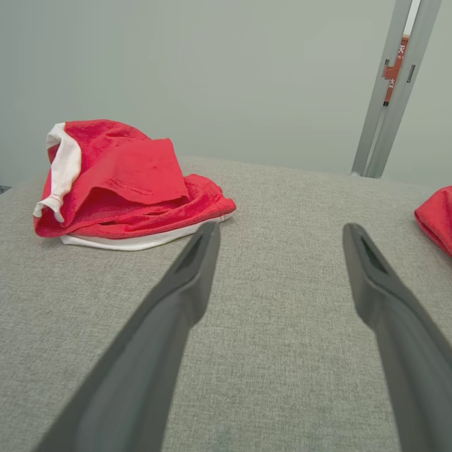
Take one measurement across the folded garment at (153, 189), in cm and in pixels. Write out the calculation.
Actual size ≈ 17.5 cm
Edge pixels: (47, 177), (232, 199)
Size in the image = sqrt((232 - 47)^2 + (199 - 177)^2) = 186 px
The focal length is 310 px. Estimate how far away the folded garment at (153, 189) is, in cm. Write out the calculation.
Distance = focal length * actual size / size in the image = 310 * 17.5 / 186 = 29.2 cm
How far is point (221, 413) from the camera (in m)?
0.173
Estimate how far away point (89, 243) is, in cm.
26.3
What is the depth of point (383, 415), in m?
0.179
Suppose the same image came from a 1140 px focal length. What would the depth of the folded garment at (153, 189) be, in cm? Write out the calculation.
Distance = focal length * actual size / size in the image = 1140 * 17.5 / 186 = 107.3 cm
